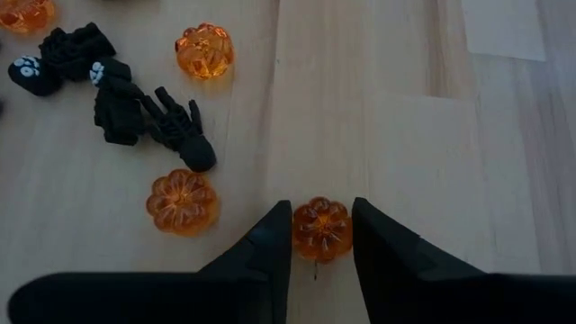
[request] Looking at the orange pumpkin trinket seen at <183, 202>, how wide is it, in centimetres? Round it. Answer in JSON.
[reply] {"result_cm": 2}
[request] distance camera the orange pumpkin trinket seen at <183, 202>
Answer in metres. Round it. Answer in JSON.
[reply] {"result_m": 0.10}
